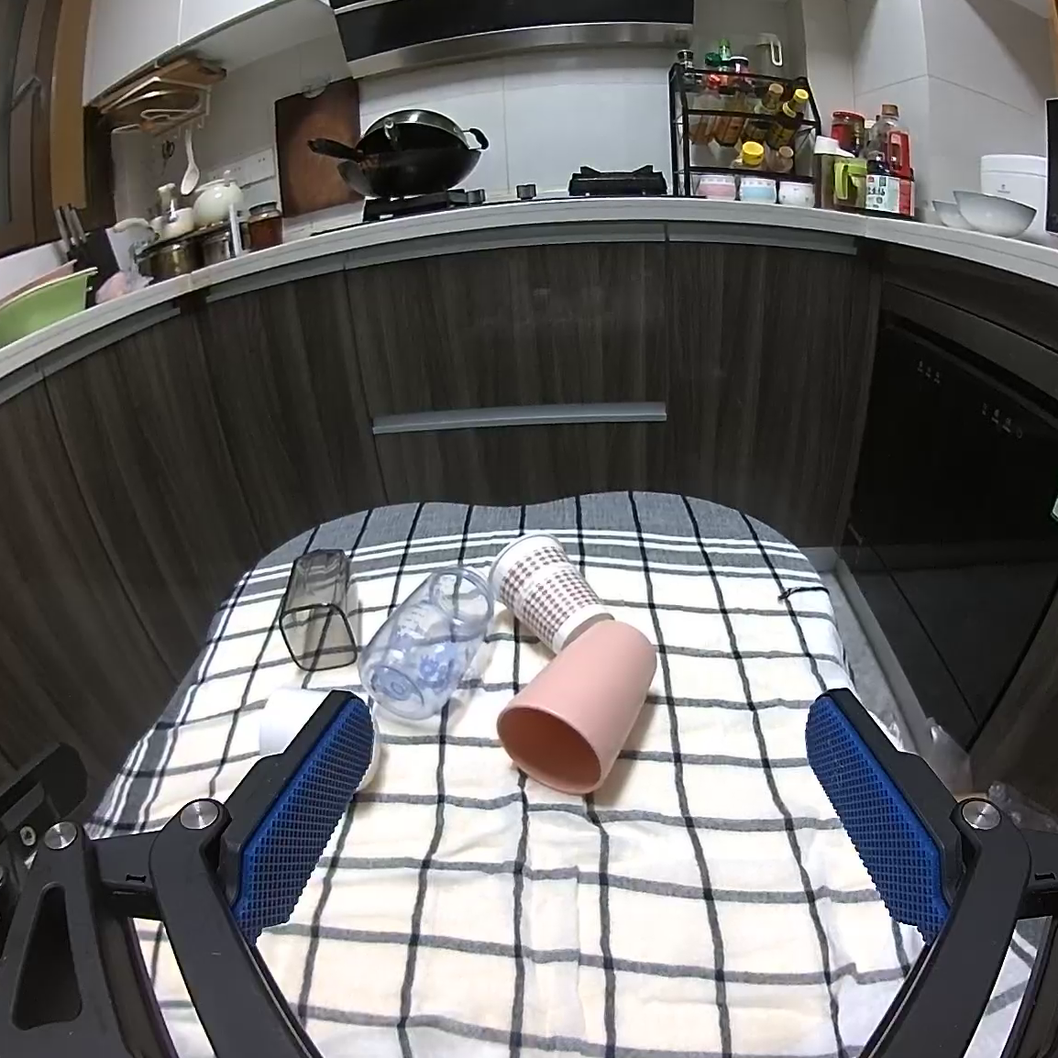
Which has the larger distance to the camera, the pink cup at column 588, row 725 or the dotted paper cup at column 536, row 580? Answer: the dotted paper cup
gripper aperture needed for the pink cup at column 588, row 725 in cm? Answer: 6.5 cm
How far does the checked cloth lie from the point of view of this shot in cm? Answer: 24.6 cm
